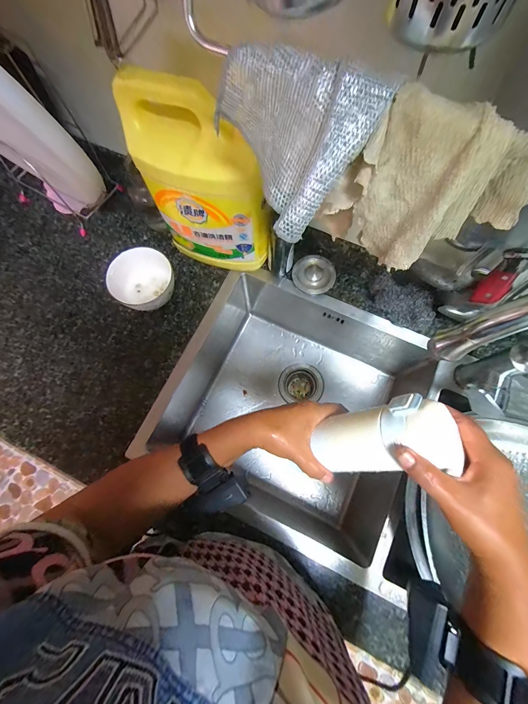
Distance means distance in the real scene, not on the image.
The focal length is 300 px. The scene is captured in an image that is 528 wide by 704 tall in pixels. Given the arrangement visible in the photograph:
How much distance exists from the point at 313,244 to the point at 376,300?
16.5cm

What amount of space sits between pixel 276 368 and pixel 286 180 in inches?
21.69

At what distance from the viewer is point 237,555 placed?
0.34m

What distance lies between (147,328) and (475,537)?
56.1 cm

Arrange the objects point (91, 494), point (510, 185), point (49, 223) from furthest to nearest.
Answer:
1. point (49, 223)
2. point (91, 494)
3. point (510, 185)

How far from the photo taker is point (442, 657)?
9.86 inches

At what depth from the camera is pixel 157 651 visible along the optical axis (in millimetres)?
189

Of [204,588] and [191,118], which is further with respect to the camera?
[191,118]

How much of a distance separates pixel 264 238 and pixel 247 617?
0.50m

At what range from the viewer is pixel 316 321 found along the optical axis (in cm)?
72.1

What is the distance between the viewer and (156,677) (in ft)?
0.58

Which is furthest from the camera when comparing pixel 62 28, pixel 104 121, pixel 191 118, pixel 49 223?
pixel 49 223

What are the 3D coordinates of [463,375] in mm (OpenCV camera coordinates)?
(347, 41, 514)

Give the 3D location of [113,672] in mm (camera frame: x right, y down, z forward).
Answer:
(-86, 185, 170)

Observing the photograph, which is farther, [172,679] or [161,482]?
[161,482]

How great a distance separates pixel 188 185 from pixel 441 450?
1.430ft

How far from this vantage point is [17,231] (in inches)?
27.02

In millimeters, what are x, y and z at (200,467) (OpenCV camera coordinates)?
(-75, 136, 348)

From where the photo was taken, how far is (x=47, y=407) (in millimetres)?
547

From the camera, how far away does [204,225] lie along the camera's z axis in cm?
47.3

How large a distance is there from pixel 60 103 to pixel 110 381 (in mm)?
493

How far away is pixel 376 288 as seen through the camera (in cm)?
53.6

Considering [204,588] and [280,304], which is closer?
[204,588]
